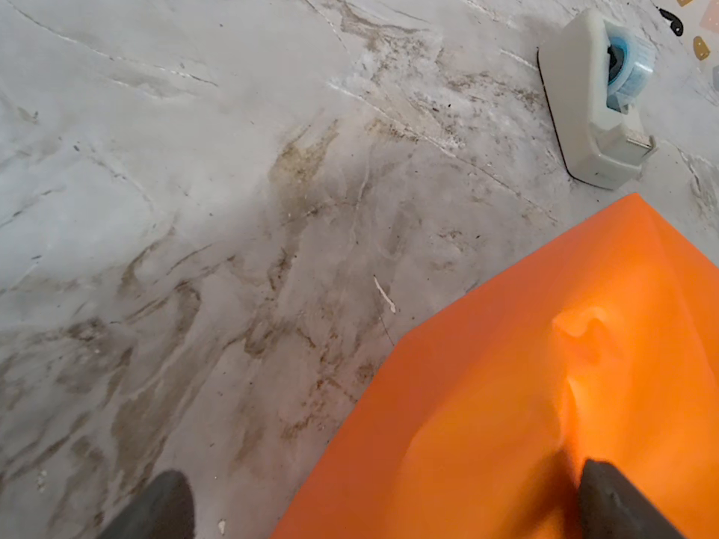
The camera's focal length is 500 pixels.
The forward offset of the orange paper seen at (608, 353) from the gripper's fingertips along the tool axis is 22 mm.
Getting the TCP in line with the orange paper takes 48 mm right and 12 mm up.
